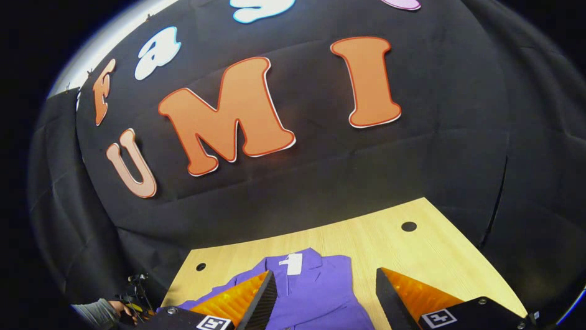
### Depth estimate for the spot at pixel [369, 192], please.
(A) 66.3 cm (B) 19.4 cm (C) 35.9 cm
A

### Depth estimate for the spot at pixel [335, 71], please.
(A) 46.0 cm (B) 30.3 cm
A

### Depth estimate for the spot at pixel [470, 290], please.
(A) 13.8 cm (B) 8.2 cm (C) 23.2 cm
C

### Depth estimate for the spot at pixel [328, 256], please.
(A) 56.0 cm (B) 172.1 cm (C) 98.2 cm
A

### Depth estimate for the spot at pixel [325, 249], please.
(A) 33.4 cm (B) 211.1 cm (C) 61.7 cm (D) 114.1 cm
C

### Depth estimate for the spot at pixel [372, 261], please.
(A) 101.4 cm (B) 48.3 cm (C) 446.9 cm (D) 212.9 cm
B

